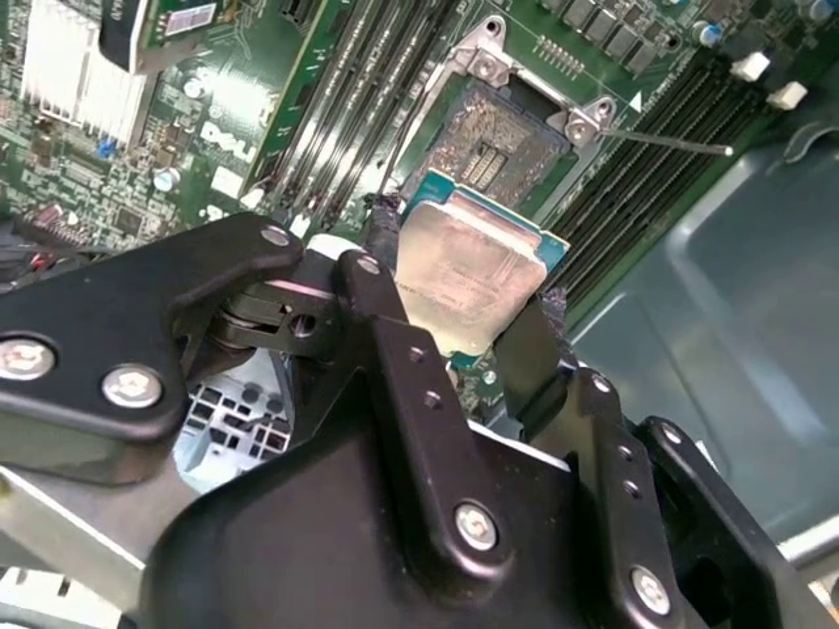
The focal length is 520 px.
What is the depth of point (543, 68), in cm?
20.5
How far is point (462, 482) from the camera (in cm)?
6.6
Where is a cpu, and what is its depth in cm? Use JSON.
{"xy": [472, 262], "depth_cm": 14.1}
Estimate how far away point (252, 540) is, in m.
0.055
